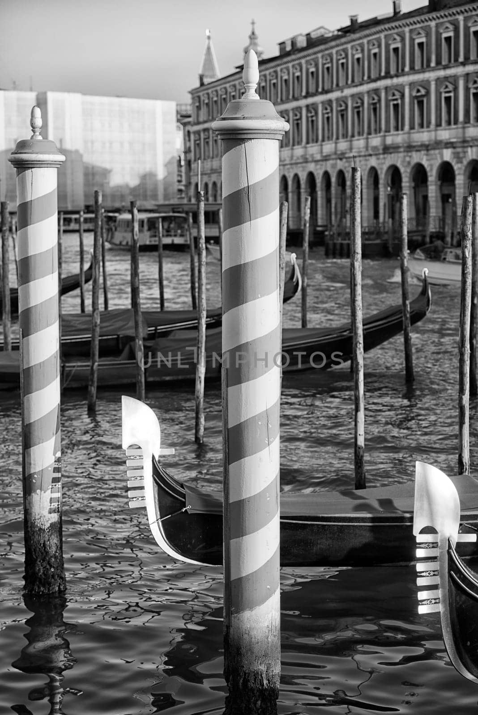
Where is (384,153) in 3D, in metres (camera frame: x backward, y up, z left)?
(-24.12, 5.06, -3.60)

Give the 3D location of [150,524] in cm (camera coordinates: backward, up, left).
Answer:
(-321, -55, 29)

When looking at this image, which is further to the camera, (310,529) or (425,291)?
(425,291)

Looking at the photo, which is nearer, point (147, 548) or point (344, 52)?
point (147, 548)

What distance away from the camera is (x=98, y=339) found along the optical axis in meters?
7.68

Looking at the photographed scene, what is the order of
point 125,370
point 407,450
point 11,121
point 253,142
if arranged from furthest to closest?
point 11,121 > point 125,370 > point 407,450 > point 253,142

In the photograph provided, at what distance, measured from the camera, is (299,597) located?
360 centimetres

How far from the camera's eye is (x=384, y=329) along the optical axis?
834cm

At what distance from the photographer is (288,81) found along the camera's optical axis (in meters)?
29.2

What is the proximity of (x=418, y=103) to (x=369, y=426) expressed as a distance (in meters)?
17.4

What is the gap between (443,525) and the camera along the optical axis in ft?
7.75

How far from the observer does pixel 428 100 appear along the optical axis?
73.4 ft

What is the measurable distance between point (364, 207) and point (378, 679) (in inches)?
919

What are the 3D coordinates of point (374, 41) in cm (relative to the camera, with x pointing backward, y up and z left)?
(-2400, 777, -333)

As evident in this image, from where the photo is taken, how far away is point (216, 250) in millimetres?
25828

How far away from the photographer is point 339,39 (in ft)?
83.9

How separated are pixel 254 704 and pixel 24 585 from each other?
1.37 metres

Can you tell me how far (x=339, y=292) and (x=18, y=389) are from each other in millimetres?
8904

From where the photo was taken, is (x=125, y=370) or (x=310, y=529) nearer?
(x=310, y=529)

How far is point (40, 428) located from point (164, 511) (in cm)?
50

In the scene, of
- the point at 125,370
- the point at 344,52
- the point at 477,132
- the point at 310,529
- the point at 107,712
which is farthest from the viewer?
the point at 344,52

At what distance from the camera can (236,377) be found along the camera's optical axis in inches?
91.8

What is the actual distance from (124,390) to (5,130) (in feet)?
125
